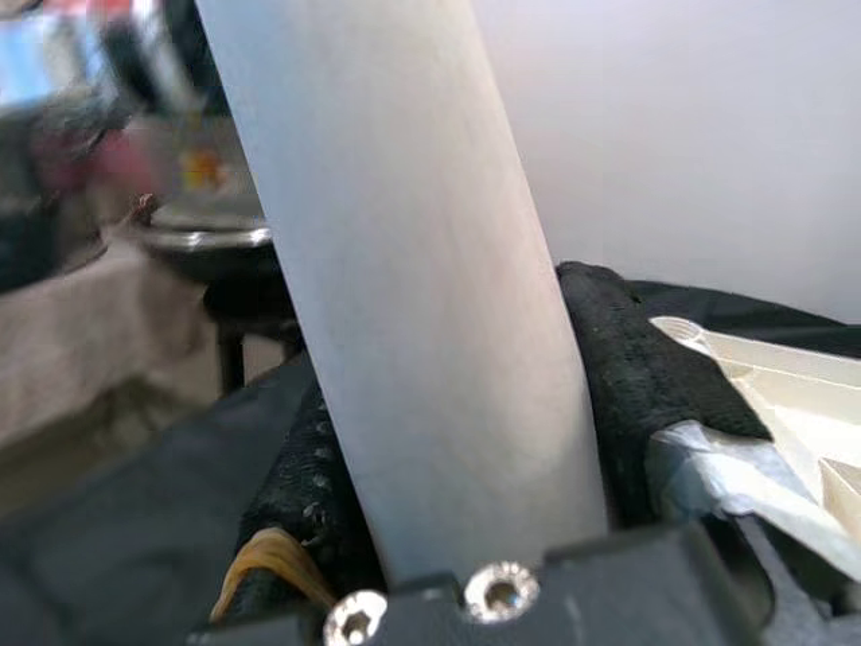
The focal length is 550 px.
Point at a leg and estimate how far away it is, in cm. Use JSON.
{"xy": [402, 269], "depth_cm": 5.7}
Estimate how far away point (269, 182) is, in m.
0.062
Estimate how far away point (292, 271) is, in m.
0.062
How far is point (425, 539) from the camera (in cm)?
6.2
